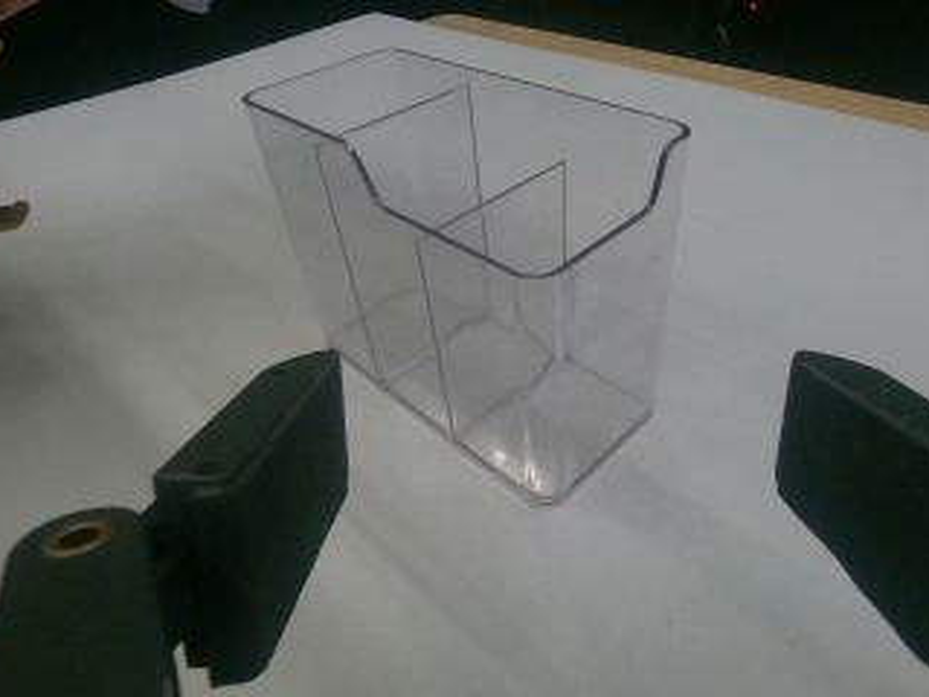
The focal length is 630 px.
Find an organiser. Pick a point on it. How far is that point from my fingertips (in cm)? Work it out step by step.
Where the fingertips would meet: at (542, 385), depth ≈ 11.2 cm
Organiser: at (489, 274), depth ≈ 14.6 cm
Ahead = object depth − fingertip depth = 14.6 − 11.2 = 3.4 cm
Right of the fingertips ≈ -1.0 cm
Down from the fingertips ≈ -2.3 cm
Distance = √(ahead² + right² + down²) = √(3.4² + (-1.0)² + (-2.3)²) = 4.2 cm
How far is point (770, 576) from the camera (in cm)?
17.4
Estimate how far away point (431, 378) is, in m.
0.20
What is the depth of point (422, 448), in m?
0.22
